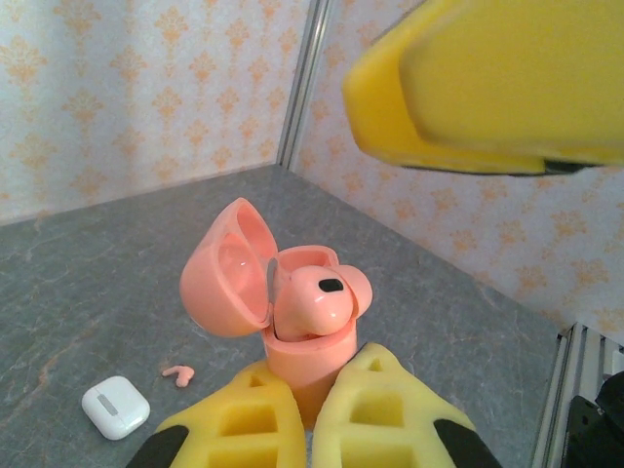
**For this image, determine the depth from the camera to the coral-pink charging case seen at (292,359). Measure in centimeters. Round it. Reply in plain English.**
I'd say 8 centimetres.

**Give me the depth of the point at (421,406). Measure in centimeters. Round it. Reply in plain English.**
Close to 7 centimetres.

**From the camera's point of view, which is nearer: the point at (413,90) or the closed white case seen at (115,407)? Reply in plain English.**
The point at (413,90) is in front.

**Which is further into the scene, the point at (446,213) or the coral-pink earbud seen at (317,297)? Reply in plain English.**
The point at (446,213) is more distant.

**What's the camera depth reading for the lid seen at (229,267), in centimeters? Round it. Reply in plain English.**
Close to 8 centimetres.

